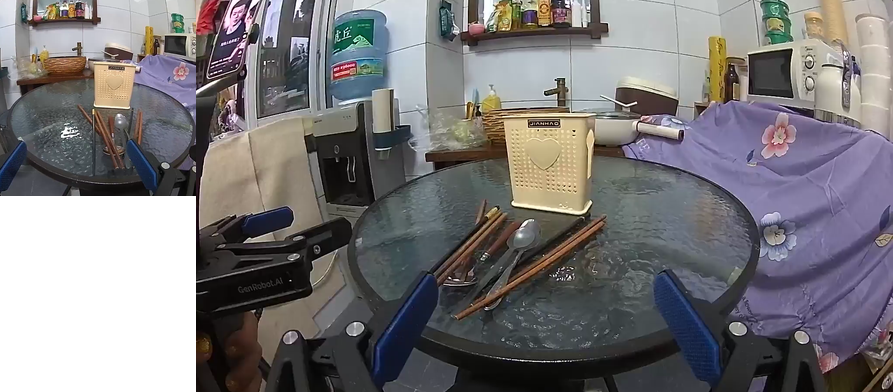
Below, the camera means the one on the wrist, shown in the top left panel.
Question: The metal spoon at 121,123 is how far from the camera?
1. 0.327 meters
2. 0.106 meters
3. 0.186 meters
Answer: 1

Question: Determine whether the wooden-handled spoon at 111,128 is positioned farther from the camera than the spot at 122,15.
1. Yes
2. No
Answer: 2

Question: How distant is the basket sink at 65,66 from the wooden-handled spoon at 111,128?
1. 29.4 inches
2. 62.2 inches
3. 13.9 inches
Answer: 1

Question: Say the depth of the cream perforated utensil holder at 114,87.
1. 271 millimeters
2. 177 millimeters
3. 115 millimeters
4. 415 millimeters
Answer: 4

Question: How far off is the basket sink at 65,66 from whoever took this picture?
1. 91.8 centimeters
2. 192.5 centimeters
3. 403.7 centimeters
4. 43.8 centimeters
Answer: 1

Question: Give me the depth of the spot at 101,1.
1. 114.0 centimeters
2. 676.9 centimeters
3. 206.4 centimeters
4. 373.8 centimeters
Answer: 1

